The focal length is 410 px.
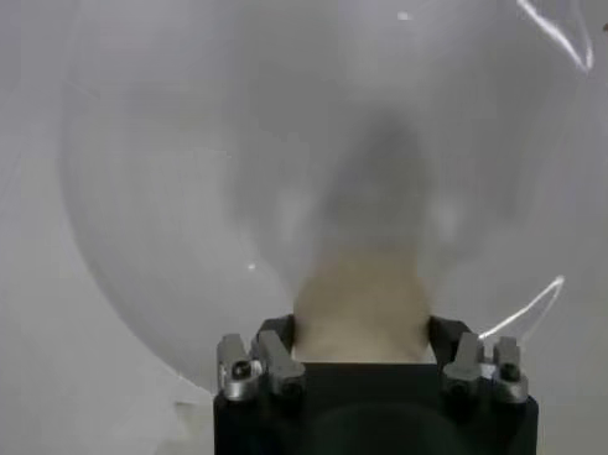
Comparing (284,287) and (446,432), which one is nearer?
(446,432)

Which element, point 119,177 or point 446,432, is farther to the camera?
point 119,177

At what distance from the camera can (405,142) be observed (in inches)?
9.67

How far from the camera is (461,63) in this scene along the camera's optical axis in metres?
0.238

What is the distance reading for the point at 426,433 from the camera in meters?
0.125

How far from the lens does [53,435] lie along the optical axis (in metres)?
0.274

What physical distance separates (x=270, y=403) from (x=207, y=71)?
18.9 cm

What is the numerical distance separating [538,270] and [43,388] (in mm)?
326

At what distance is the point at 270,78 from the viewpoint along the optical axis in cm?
24.4

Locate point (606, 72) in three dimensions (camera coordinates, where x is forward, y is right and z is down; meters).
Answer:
(0.242, 0.194, -0.100)

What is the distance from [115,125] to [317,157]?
118mm

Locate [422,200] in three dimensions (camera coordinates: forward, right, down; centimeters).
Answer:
(24.9, 7.5, -1.7)

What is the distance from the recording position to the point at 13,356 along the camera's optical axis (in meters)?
0.270

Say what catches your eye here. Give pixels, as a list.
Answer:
- bun (360, 309)

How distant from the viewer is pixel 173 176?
25.1cm

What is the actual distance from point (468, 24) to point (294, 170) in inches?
5.39

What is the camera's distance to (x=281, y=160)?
0.250 m
